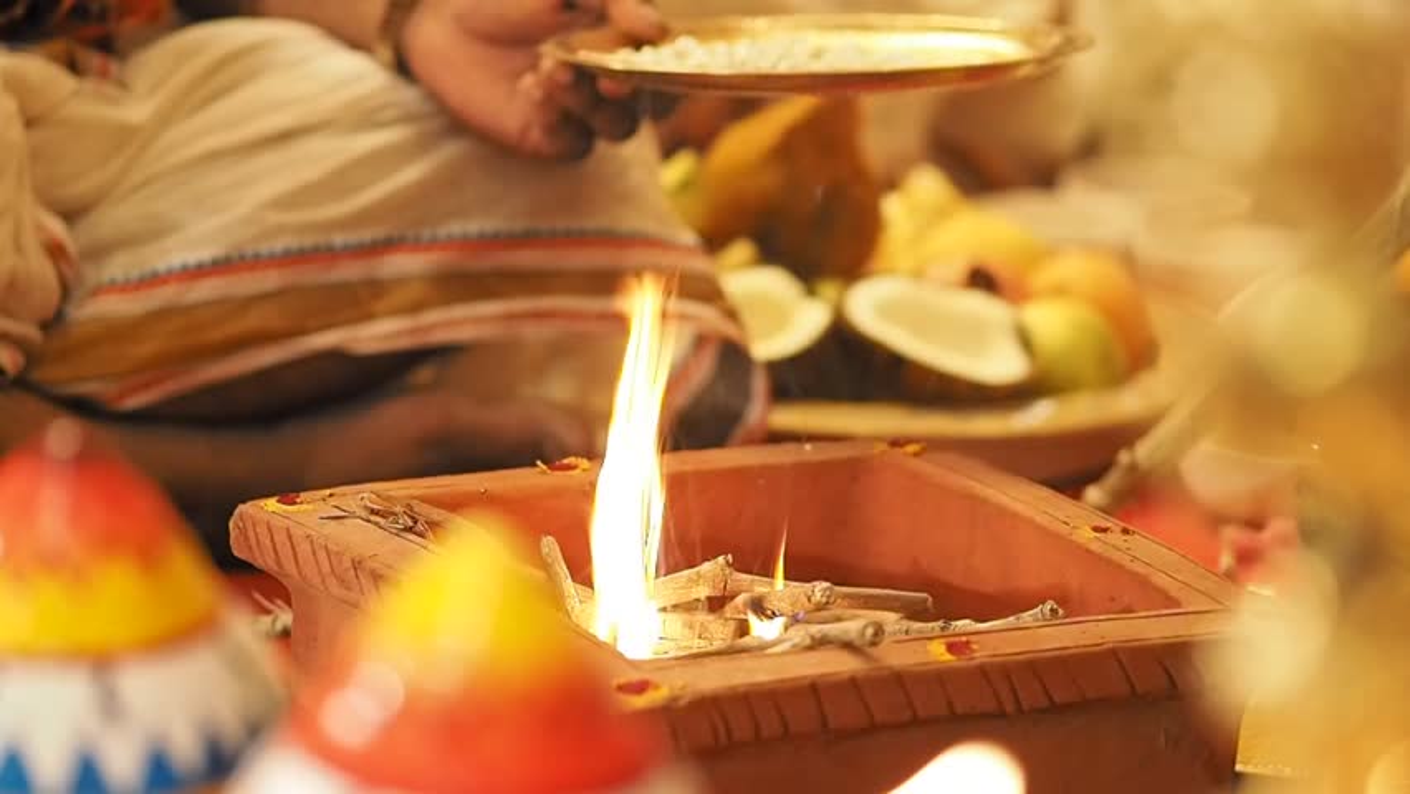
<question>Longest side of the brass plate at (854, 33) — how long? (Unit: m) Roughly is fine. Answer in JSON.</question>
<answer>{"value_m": 0.24}</answer>
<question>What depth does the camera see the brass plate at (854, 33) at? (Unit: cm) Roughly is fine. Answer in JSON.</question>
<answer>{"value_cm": 137}</answer>
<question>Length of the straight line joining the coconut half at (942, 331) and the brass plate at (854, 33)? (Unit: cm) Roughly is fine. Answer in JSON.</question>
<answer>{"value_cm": 32}</answer>
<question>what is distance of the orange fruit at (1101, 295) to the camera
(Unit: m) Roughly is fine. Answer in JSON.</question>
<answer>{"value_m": 1.68}</answer>
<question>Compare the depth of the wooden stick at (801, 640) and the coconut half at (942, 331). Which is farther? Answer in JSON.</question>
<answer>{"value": "coconut half"}</answer>
